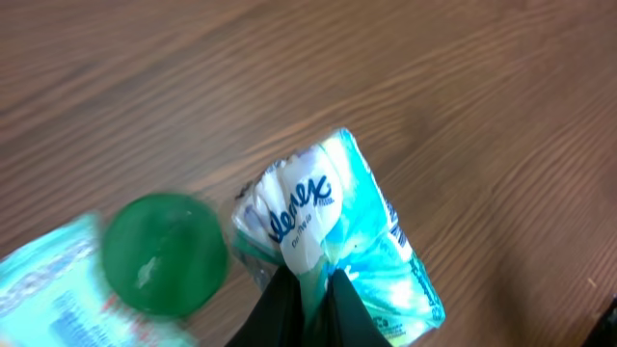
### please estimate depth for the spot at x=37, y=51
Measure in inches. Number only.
9.2

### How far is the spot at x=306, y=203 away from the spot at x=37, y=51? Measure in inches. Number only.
10.6

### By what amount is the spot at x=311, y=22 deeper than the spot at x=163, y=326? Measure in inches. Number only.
4.3

